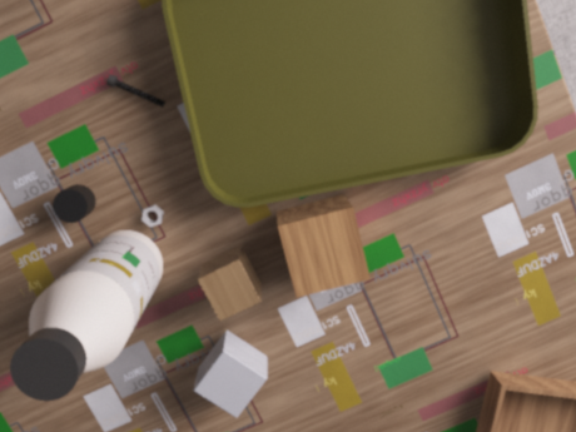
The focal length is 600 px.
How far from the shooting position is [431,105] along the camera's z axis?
1.336 feet

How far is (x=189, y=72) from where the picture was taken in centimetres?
39.7

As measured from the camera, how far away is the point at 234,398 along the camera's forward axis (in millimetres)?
410

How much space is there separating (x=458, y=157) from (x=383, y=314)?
125mm

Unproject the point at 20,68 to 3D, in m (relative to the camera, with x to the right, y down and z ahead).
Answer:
(-0.177, -0.098, 0.395)

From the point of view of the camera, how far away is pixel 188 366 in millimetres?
442

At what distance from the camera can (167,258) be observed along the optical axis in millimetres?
425

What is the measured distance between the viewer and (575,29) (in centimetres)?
120.9

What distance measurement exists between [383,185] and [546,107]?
122mm

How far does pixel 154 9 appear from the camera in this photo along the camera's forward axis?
391mm

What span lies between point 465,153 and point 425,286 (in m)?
0.099

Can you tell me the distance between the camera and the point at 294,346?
17.41 inches

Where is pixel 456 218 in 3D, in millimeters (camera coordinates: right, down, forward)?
(119, 2, 427)
